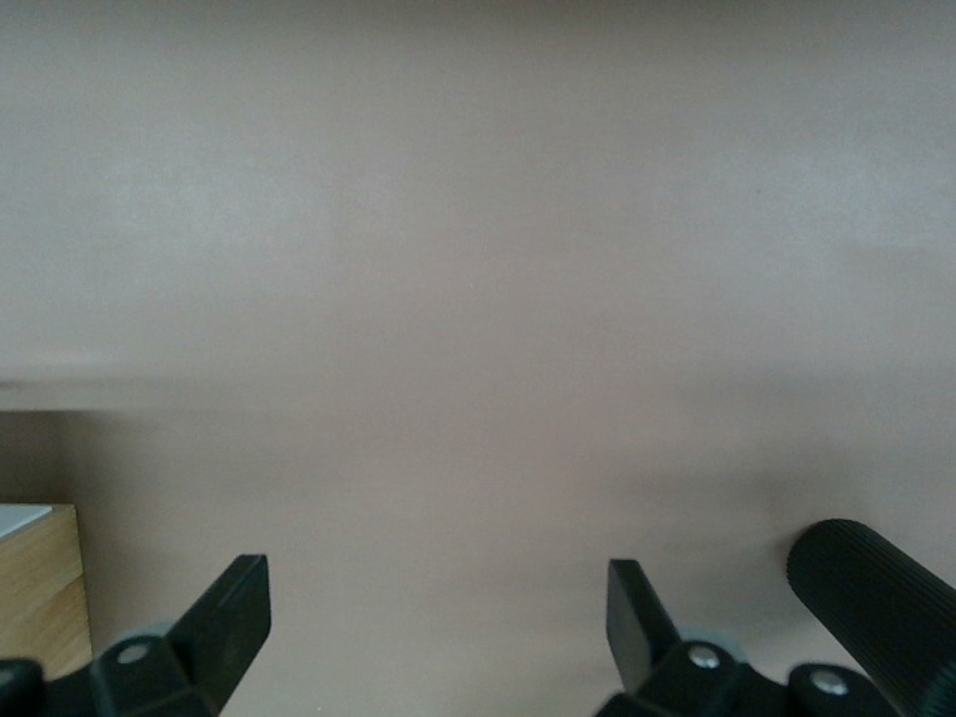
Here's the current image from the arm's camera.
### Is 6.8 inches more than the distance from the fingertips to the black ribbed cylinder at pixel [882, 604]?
No

